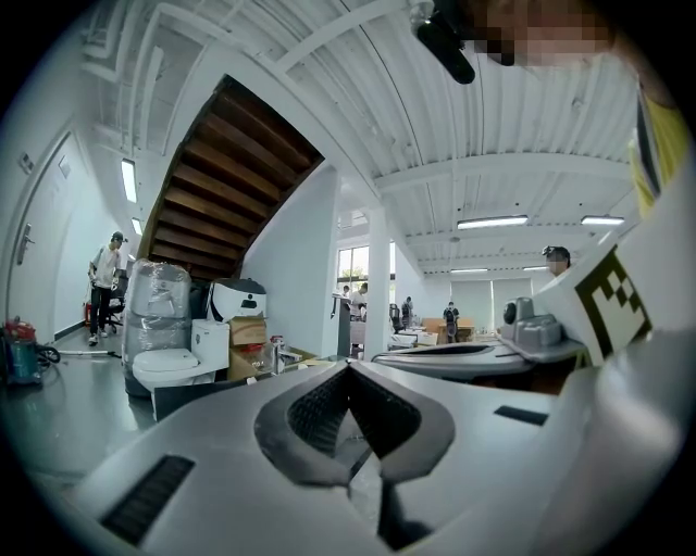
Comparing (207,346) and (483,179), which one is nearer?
(207,346)

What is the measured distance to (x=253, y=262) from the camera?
2.150 meters

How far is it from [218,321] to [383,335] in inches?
68.64

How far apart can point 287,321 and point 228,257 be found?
1462 millimetres

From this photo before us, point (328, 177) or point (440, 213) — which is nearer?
point (328, 177)

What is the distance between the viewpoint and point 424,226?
3.120 meters

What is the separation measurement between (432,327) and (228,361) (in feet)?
19.125

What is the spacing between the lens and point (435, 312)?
196.93 inches

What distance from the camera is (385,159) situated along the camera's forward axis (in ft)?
5.605

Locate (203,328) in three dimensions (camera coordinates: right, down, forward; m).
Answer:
(-1.031, 0.352, 0.931)

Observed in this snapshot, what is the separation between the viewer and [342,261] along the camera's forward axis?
5.073 meters

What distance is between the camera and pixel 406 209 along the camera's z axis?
2.653m

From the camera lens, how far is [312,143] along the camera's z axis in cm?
130.4

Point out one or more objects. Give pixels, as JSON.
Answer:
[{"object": "toilet", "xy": [164, 368]}]

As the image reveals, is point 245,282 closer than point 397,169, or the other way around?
point 245,282

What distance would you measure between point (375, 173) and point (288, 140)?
1.156 metres

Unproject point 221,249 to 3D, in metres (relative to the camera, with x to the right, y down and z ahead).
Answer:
(-1.799, -0.434, 1.985)

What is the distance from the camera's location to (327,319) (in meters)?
1.431
